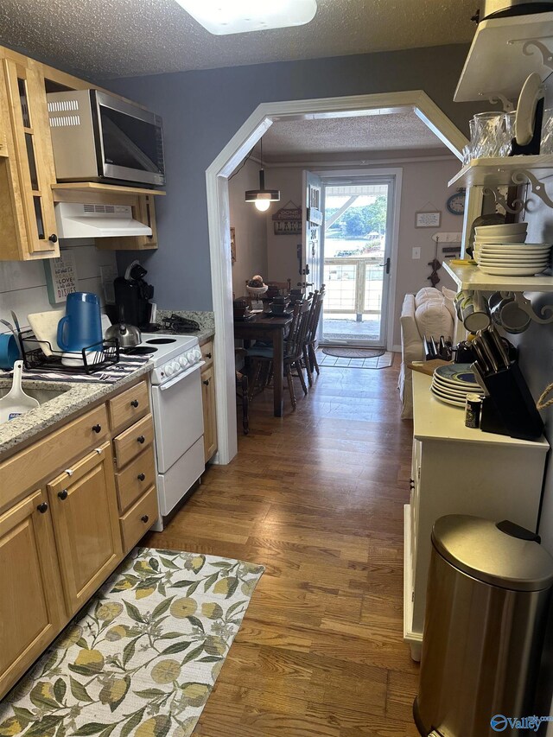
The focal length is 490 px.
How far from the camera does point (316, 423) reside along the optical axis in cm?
406

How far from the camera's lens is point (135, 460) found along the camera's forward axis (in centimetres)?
232

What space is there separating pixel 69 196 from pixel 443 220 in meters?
4.88

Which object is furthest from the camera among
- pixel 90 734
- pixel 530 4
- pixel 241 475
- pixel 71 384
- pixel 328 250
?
pixel 328 250

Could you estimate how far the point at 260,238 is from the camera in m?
6.37

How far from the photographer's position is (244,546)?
99.3 inches

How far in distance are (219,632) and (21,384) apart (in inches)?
50.0

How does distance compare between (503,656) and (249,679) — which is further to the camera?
(249,679)

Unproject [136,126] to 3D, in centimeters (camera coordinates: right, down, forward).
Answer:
(-72, -125, 254)

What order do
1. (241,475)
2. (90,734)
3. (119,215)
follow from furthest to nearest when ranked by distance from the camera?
(241,475) > (119,215) > (90,734)

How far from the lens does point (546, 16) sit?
1133mm

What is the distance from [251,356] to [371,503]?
6.44 feet

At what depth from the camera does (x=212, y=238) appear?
299 cm

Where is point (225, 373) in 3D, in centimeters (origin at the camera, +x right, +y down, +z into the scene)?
(-34, 3, 327)

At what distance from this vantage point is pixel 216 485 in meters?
3.12

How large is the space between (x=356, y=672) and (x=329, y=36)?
2.70 meters

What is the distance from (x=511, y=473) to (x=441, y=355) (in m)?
1.14

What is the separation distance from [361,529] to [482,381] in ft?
4.43

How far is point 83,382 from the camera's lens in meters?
2.05

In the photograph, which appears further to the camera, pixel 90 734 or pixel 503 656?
pixel 90 734

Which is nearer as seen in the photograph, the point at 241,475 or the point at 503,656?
the point at 503,656

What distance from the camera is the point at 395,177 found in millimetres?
6078

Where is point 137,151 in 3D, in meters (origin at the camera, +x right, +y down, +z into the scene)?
(-0.72, -1.13, 2.58)
